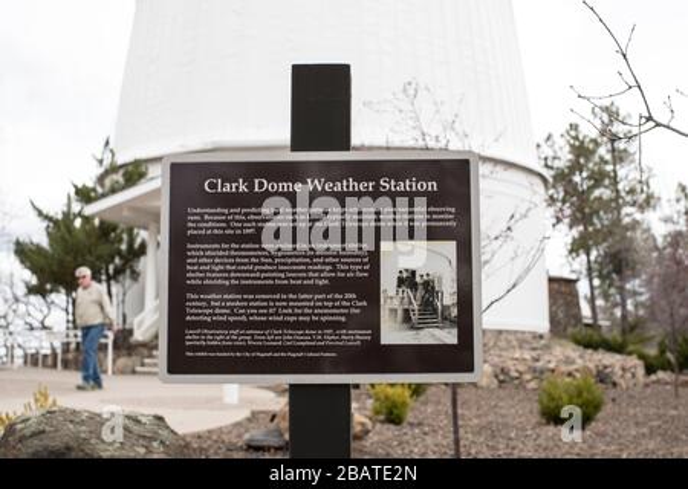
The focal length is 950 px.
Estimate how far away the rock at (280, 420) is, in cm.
808.6
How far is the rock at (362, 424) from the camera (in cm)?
826.6
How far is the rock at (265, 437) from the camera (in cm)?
788.3
